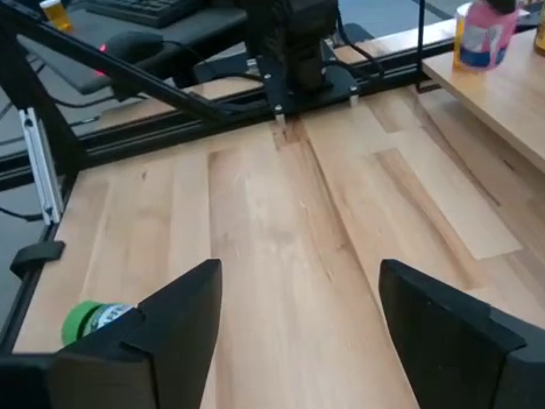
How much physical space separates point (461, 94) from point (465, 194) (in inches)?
4.91

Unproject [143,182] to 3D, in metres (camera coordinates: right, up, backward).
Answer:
(-0.171, 0.029, -0.501)

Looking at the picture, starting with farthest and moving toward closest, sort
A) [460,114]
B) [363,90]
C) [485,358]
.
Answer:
[363,90] → [460,114] → [485,358]

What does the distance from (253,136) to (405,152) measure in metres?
0.205

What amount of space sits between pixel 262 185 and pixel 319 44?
20.9cm

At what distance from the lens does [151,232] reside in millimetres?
427

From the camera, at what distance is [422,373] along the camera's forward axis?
0.083m

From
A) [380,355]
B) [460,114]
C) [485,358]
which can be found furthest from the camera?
[460,114]

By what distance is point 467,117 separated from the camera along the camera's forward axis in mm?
463

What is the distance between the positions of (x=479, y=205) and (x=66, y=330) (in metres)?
0.383

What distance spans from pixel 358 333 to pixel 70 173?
0.467 m

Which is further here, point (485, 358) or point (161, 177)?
point (161, 177)

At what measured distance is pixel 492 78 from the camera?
433 mm

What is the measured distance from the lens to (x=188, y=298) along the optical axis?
78 millimetres

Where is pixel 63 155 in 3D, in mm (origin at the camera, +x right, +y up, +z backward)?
(-297, 70, -533)

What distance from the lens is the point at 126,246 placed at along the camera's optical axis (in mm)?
417

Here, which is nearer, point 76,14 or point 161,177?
point 161,177

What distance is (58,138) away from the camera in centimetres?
51.9

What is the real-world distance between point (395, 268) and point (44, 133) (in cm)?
53.1

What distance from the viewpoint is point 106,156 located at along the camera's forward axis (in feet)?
1.808

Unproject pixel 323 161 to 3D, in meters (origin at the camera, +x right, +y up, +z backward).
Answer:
(0.061, 0.052, -0.459)

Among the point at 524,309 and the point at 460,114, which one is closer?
the point at 524,309

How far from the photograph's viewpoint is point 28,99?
478mm
